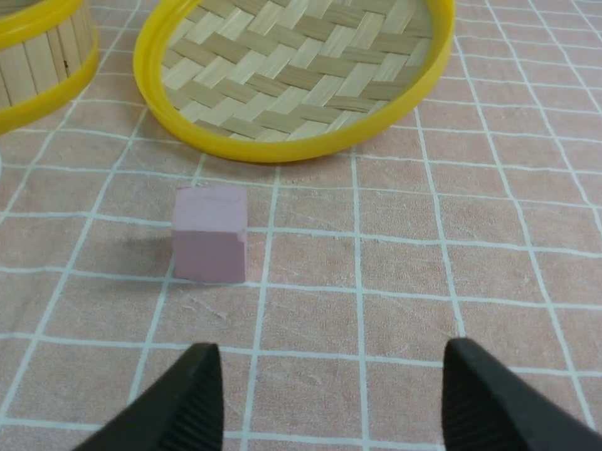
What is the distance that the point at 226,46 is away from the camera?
0.431 m

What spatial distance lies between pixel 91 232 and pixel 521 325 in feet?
0.731

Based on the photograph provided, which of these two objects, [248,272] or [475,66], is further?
[475,66]

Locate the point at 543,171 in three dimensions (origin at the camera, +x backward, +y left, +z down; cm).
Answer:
(-36.7, -15.6, -3.5)

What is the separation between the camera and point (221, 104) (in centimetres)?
39.4

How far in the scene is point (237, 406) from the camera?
0.233 m

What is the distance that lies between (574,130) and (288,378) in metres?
0.290

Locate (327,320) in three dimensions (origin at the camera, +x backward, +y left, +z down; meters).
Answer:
(-0.268, -0.013, 0.045)

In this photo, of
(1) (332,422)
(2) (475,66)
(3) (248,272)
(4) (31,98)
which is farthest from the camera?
(2) (475,66)

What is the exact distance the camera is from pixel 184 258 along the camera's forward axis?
272mm

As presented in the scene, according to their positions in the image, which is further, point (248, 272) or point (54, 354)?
point (248, 272)

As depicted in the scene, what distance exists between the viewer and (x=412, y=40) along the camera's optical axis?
0.386 m

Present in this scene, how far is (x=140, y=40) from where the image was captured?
0.416 meters

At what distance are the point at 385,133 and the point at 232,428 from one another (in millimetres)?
237

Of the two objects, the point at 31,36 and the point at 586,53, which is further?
the point at 586,53

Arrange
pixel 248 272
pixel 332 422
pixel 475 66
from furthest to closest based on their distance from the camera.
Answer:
pixel 475 66 > pixel 248 272 > pixel 332 422

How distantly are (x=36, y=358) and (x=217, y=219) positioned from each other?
0.098 meters

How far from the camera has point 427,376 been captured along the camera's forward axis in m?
0.248

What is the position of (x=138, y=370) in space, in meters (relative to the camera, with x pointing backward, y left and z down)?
(-0.243, 0.069, 0.062)

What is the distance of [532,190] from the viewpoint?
13.81 inches

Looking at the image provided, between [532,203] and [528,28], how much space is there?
27.0 cm

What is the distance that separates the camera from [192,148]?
1.203 ft

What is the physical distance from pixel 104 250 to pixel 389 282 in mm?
147
